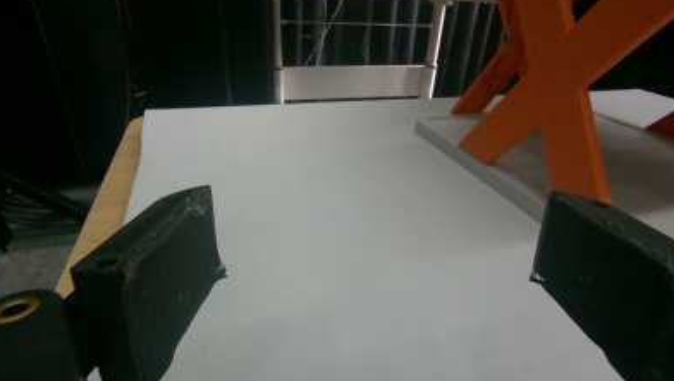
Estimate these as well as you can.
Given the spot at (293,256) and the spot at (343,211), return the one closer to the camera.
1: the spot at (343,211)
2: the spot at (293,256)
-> 2
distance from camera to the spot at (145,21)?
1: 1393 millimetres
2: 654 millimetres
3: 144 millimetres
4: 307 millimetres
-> 1
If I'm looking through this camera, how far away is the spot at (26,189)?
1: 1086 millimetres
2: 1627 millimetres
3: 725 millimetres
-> 1
